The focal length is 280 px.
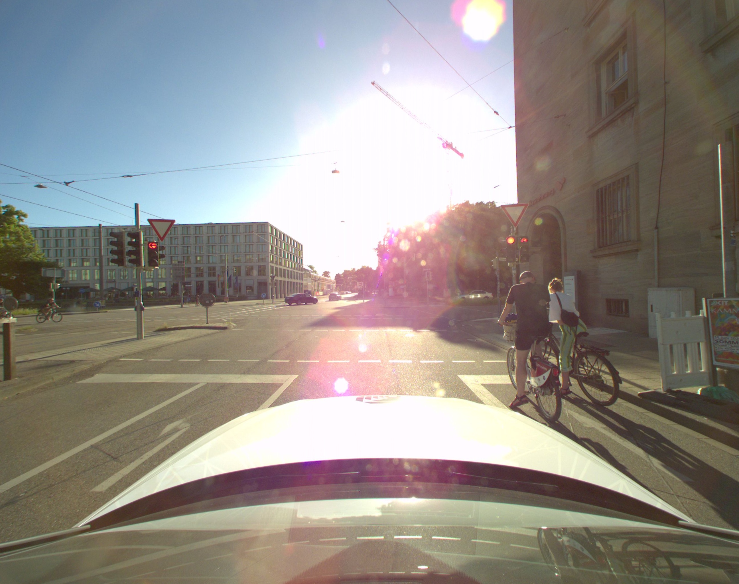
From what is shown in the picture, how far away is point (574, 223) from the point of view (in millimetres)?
10368

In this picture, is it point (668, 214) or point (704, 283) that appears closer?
point (704, 283)

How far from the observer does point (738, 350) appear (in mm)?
3425

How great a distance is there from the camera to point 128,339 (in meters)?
9.27

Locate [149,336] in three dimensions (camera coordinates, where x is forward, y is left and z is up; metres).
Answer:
(9.64, 7.86, -1.59)

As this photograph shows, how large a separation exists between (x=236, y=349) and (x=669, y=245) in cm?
1165

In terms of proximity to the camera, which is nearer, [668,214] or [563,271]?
[668,214]

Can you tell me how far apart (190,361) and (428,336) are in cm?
692

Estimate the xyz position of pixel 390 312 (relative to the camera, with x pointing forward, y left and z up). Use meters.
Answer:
(19.99, -1.14, -1.60)

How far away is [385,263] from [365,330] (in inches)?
1446

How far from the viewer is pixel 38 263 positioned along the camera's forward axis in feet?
122

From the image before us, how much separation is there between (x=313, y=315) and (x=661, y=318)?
1667 centimetres

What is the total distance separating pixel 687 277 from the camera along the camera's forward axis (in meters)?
6.62

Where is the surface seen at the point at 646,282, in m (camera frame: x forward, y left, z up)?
(7.65, -7.51, 0.21)

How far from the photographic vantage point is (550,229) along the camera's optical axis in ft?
44.9

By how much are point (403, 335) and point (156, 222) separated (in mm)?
9126

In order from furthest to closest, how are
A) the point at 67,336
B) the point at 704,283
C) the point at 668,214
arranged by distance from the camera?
the point at 67,336
the point at 668,214
the point at 704,283

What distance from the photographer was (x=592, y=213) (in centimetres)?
941

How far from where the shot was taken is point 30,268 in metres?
37.1

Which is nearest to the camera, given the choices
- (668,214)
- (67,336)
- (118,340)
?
(668,214)

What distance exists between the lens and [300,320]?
15349mm

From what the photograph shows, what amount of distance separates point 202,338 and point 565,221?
46.2ft

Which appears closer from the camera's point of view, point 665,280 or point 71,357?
point 71,357
